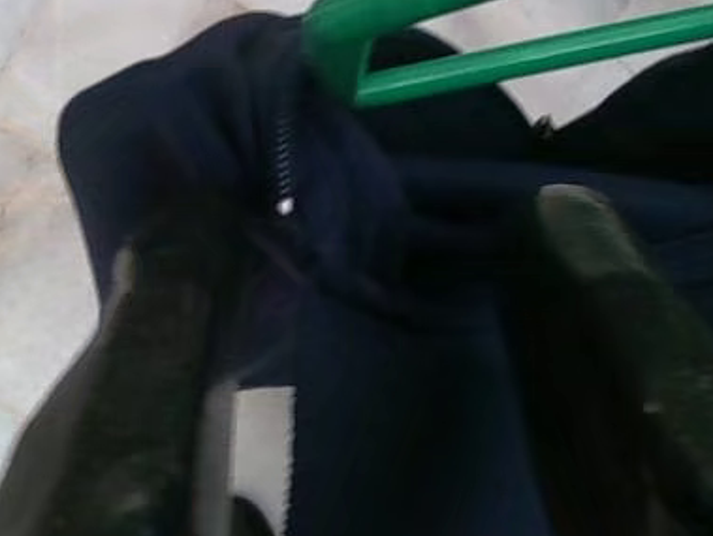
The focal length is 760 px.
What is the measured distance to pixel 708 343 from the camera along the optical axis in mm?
73

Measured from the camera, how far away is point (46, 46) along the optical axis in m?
0.740

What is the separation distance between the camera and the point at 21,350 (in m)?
0.711

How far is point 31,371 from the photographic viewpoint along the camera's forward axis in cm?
71.1

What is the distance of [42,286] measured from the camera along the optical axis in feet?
2.353

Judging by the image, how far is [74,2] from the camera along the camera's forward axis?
0.751m

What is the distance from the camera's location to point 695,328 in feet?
0.237

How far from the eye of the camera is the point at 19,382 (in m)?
0.708

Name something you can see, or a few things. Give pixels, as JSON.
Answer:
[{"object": "navy garment", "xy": [461, 318]}]
